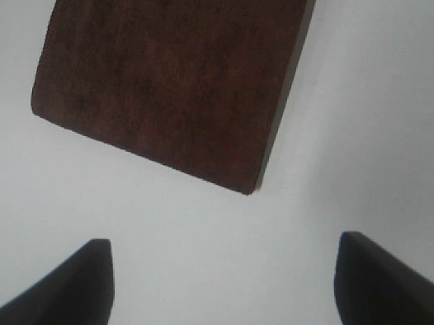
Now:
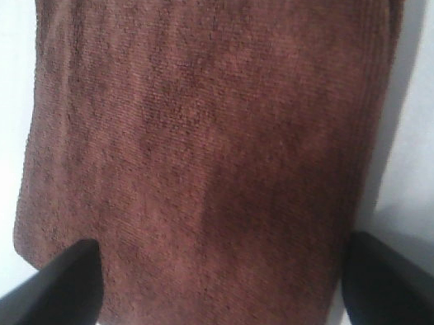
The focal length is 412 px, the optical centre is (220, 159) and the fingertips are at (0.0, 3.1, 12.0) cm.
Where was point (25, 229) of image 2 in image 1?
[43, 89]
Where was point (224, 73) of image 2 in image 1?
out of view
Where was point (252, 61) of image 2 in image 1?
out of view
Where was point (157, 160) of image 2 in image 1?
[171, 12]
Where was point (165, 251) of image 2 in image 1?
[173, 76]
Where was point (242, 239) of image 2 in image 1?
[233, 50]
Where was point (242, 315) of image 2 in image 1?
[230, 100]
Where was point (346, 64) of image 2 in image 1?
out of view
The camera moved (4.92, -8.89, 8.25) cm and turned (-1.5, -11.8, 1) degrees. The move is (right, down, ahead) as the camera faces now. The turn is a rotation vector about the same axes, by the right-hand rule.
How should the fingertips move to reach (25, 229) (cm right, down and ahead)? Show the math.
Match in image 1: (43, 89)
Lens distortion: small
With the camera's turn undone = (43, 89) rotated by (1.5, 11.8, -1) degrees = (135, 85)
Parallax in y = 85 - 229 = -144 px
Pixels from centre = 85 - 159 = -74 px
Depth = (focal length * move down - pixels from centre * move ahead) / parallax = (412 * (-8.89) - (-74) * 8.25) / (-144) = (-3662.68 - (-610.5)) / (-144) = -3052.18 / (-144) = 21.2 cm
Right of the camera = (x - centre x) * depth / focal length = (25 - 220) * 21.2 / 412 = -10.0 cm
Down from the camera = (y - centre y) * depth / focal length = (229 - 159) * 21.2 / 412 = 3.6 cm
From the fingertips = (right, down, depth) - fingertips = (-10.0, 3.6, 21.2) - (0.0, 3.1, 12.0) = (-10.0, 0.5, 9.2) cm
If I closed now, would that point be between the fingertips? no
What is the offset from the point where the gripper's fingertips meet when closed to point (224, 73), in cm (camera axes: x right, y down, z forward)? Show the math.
Match in image 1: out of view, so can't triangulate
Depth by eye: about 12.7 cm
Right of the camera = (x - centre x) * depth / focal length = (224 - 220) * 12.7 / 412 = 0.1 cm
Down from the camera = (y - centre y) * depth / focal length = (73 - 159) * 12.7 / 412 = -2.7 cm
From the fingertips = (right, down, depth) - fingertips = (0.1, -2.7, 12.7) - (0.0, 3.1, 12.0) = (0.1, -5.8, 0.7) cm
If I closed now, would that point be between the fingertips? no
